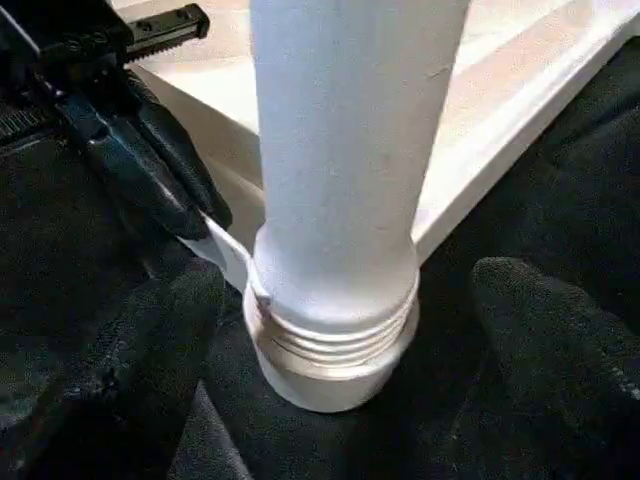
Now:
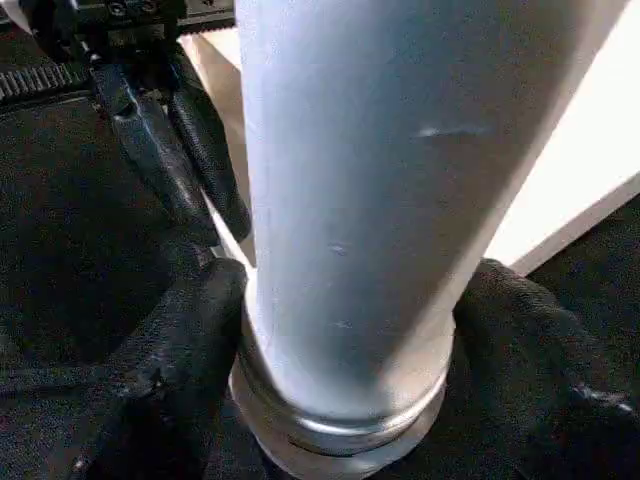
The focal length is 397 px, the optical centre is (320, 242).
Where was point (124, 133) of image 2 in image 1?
[102, 153]
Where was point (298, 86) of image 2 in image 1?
[284, 67]
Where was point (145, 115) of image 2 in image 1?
[118, 134]
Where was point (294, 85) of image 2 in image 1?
[281, 67]
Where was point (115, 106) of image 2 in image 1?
[88, 131]
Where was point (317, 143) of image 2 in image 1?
[301, 106]
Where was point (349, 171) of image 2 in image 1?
[326, 123]
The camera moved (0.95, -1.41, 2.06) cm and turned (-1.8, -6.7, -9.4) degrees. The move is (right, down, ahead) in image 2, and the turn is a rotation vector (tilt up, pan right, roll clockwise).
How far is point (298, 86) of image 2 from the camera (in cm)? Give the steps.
Same point in image 1: (284, 67)
Lens distortion: small
Corrected for the turn = (284, 67) rotated by (1.8, 6.7, 9.4) degrees = (361, 52)
Disparity in x = 361 - 298 = 63 px
Pixels from centre = 361 - 320 = 41 px
Depth = (focal length * move right - pixels from centre * move ahead) / disparity = (397 * 0.95 - 41 * 2.06) / 63 = (377.15 - 84.46) / 63 = 292.69 / 63 = 4.6 cm
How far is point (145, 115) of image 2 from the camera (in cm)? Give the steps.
Same point in image 1: (118, 134)
Lens distortion: small
Corrected for the turn = (118, 134) rotated by (1.8, 6.7, 9.4) degrees = (192, 99)
Disparity in x = 192 - 145 = 47 px
Pixels from centre = 192 - 320 = -128 px
Depth = (focal length * move right - pixels from centre * move ahead) / disparity = (397 * 0.95 - (-128) * 2.06) / 47 = (377.15 - (-263.68)) / 47 = 640.83 / 47 = 13.6 cm
